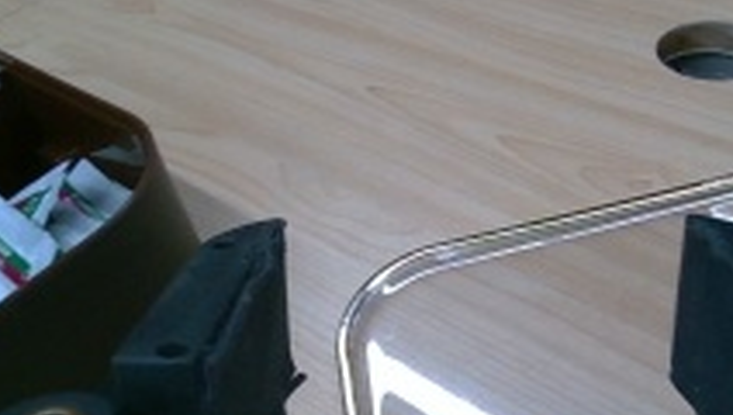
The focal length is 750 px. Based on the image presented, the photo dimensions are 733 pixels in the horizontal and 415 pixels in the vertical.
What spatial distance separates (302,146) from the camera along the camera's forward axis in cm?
33.2

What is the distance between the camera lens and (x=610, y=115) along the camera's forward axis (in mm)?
309

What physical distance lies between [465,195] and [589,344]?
8.3cm

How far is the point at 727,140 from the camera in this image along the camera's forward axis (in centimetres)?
28.6

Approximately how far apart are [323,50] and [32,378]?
23.0 cm

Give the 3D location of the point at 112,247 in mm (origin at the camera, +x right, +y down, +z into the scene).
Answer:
(-71, 11, 217)

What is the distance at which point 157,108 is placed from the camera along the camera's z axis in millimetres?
377

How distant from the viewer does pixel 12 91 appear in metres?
0.310

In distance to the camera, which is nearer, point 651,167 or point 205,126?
point 651,167

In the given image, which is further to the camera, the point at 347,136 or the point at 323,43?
the point at 323,43

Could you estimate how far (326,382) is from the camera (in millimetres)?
239

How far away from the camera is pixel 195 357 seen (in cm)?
6.9

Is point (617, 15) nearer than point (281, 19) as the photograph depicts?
Yes

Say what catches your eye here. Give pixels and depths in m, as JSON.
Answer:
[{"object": "box wall", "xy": [60, 323], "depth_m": 0.212}]

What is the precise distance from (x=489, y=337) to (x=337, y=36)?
0.212 m

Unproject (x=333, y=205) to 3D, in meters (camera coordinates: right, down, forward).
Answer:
(-0.012, -0.001, 0.300)

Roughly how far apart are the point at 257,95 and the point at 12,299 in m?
0.191

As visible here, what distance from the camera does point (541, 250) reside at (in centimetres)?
26.2
